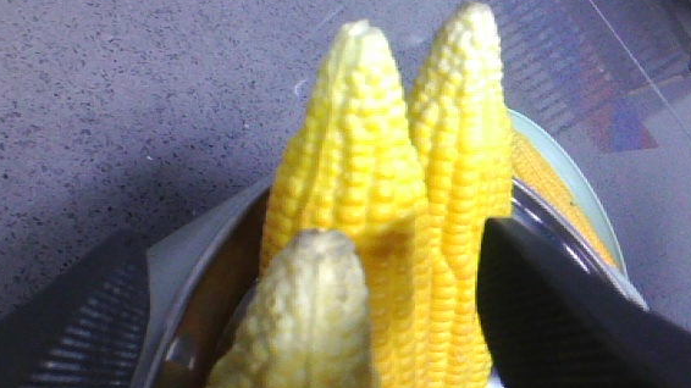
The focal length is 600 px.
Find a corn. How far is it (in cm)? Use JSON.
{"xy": [348, 177], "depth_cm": 13.7}
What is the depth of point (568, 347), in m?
0.086
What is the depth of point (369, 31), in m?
0.136
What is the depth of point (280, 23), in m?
0.439
